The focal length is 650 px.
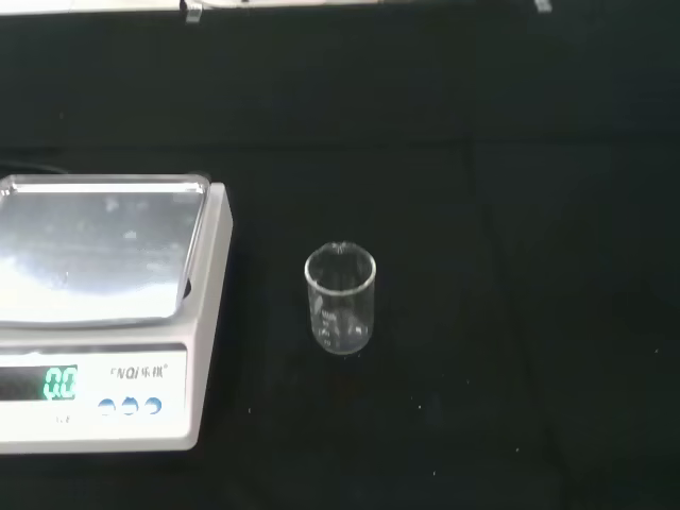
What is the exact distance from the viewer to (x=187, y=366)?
0.458 meters

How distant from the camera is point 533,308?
21.46 inches

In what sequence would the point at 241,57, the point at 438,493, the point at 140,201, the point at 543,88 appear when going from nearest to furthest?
the point at 438,493
the point at 140,201
the point at 543,88
the point at 241,57

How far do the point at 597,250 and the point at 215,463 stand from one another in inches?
14.90

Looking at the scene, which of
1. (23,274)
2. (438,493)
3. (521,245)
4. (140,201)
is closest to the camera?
(438,493)

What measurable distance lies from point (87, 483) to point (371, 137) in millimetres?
445

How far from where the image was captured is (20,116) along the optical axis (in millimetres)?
756

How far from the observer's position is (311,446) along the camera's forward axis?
1.511 feet

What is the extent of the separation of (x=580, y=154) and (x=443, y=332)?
0.287 metres

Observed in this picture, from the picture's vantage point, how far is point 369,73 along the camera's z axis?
31.89 inches

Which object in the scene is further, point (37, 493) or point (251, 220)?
point (251, 220)

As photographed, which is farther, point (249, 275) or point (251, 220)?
point (251, 220)

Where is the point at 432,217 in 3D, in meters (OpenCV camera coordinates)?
(0.087, -0.038, 0.626)

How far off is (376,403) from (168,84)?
0.509 metres

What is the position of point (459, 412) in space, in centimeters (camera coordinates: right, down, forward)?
(8.5, 11.5, 47.8)

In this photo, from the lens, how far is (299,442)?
0.463 m

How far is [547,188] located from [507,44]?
0.293 m

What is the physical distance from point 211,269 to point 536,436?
274mm

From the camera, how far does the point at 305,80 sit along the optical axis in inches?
31.60

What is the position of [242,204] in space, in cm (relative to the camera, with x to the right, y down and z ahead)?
(-9.9, -5.1, 64.3)

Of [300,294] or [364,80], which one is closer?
[300,294]

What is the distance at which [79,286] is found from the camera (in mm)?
480

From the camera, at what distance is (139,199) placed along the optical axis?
1.786 feet
